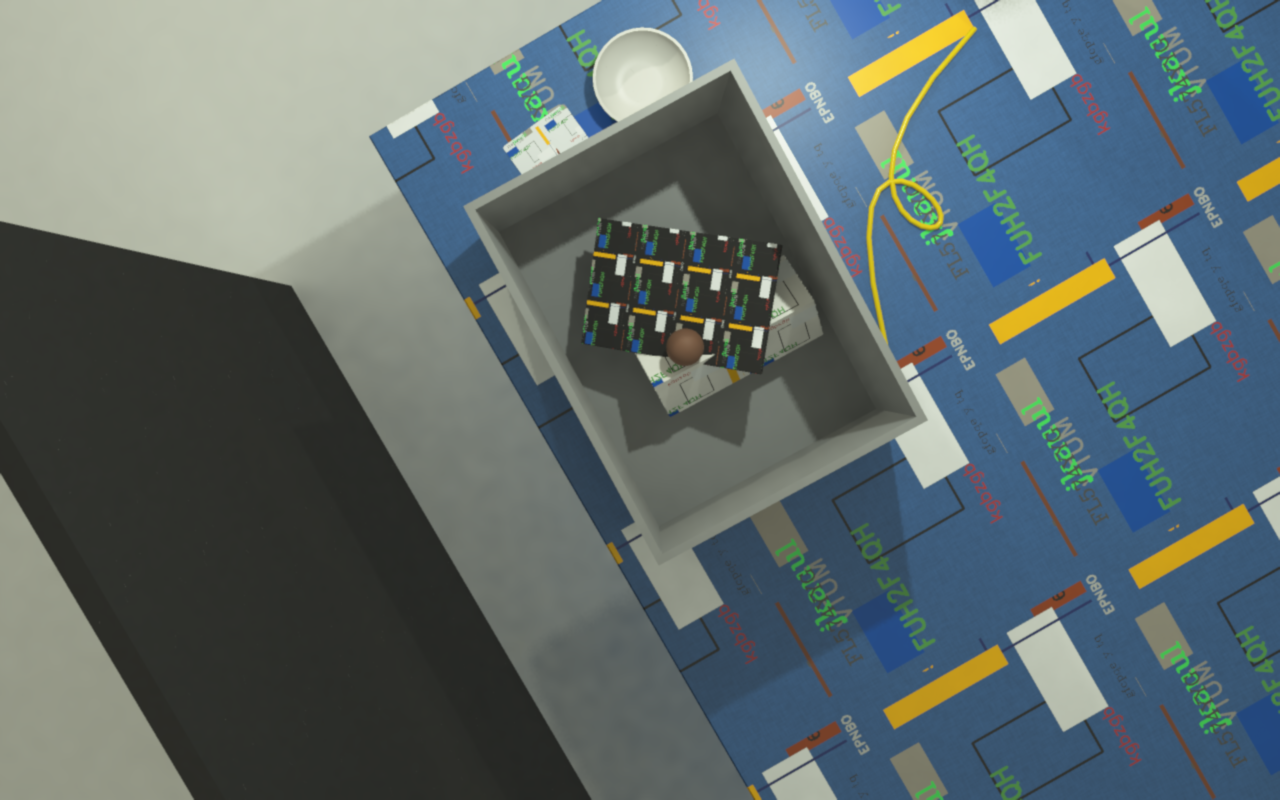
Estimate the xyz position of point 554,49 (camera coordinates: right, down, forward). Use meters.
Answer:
(-0.097, -0.399, 1.480)

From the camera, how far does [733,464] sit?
1.490 metres

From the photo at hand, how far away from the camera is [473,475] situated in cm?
210.5

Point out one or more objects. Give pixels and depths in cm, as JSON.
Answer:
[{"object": "ball", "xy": [685, 347], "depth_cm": 135.5}]

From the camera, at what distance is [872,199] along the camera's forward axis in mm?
1480

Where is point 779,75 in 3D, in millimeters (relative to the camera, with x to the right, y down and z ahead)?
(159, -370, 1481)

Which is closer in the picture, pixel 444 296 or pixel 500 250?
pixel 500 250

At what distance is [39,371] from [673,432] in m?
0.686

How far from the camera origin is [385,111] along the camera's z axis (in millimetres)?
2088

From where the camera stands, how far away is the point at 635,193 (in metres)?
1.481

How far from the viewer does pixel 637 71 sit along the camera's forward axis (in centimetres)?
147.6

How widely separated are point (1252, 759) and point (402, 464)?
4.220 feet

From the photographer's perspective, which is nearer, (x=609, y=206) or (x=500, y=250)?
(x=500, y=250)

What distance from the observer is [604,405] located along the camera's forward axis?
4.883 feet

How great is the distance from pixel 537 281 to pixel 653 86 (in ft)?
0.846

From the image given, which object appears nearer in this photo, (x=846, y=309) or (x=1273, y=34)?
(x=846, y=309)

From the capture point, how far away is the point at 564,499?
2.106 m

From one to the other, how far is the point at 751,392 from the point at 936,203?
0.986 feet
